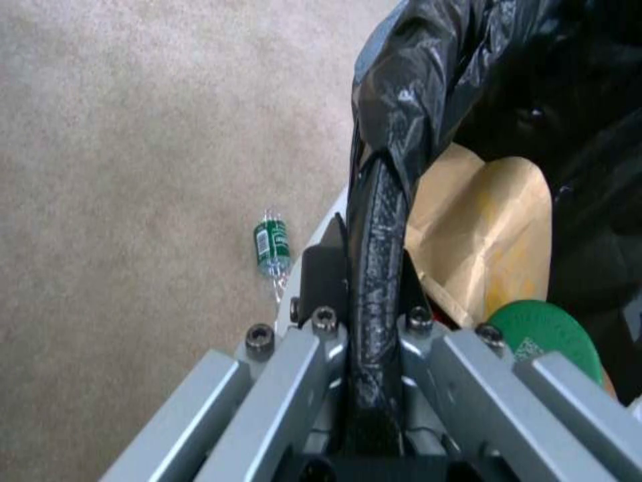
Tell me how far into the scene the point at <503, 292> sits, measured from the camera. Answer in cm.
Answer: 15
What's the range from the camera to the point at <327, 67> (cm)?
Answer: 97
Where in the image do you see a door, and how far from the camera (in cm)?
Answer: not found
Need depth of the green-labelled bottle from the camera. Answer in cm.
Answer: 57
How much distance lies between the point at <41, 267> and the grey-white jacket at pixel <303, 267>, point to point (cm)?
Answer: no grey-white jacket visible
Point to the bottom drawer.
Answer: not found
